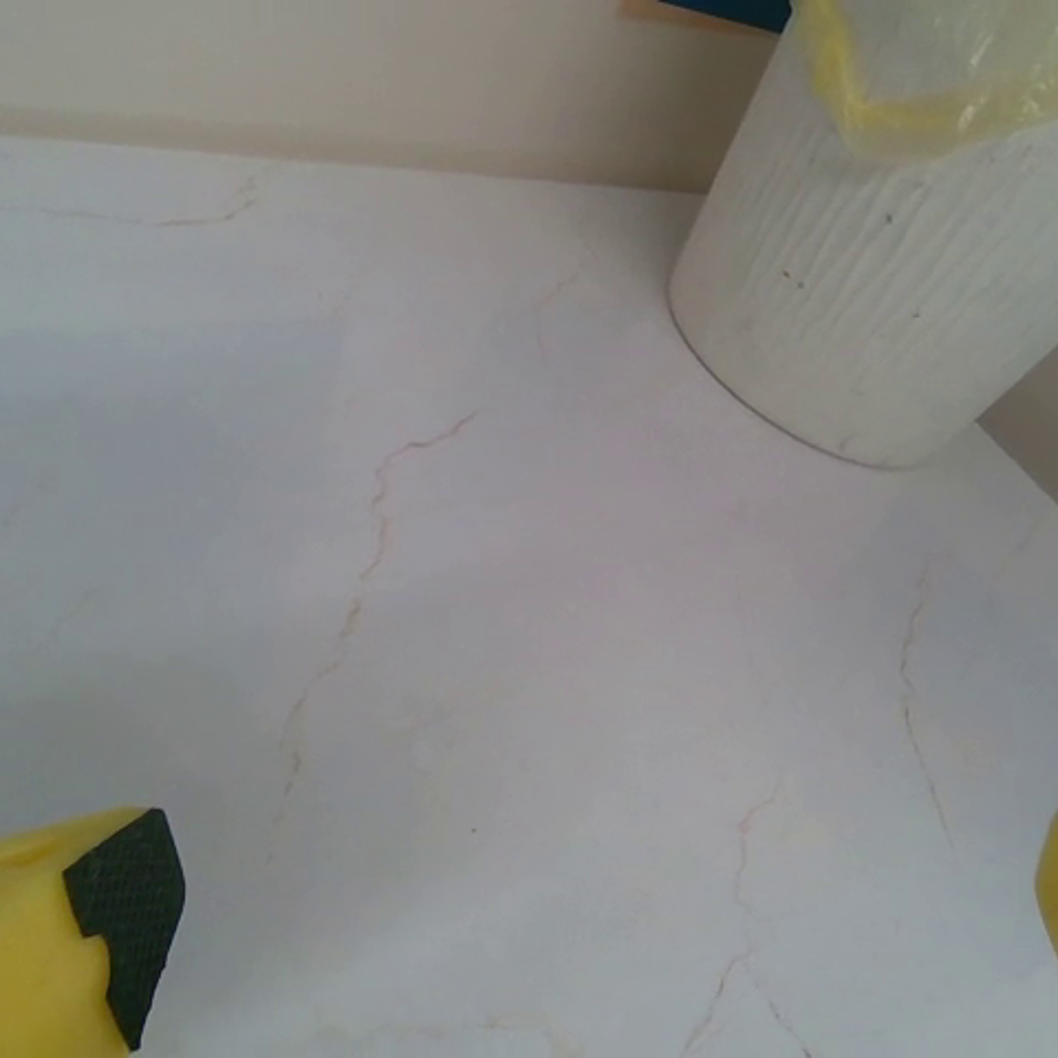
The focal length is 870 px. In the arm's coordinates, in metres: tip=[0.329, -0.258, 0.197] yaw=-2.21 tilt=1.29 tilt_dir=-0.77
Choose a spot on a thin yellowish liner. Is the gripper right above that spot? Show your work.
Thin yellowish liner: pixel (1032, 67)
Going straight down, the gripper lands: below the image
Error right in the image ≈ 0.173 m
Error up in the image ≈ 0.348 m
Image right, in the arm's axes = (cos(yaw), sin(yaw)) = (cos(-2.21), sin(-2.21)) = (-0.597, -0.803)
Image up, in the arm's axes = (-sin(yaw), cos(yaw)) = (0.803, -0.597)
Move = error right × image right + error up × image up = 0.173 × (-0.597, -0.803) + 0.348 × (0.803, -0.597) = (0.176, -0.347) m
Goal = tip + move = (0.329, -0.258) + (0.176, -0.347) = (0.505, -0.605) m
Length of the move = √(0.176² + (-0.347)²) = 0.389 m
Lined up (within 0.02 m)? 0.389 ≥ 0.02, so no
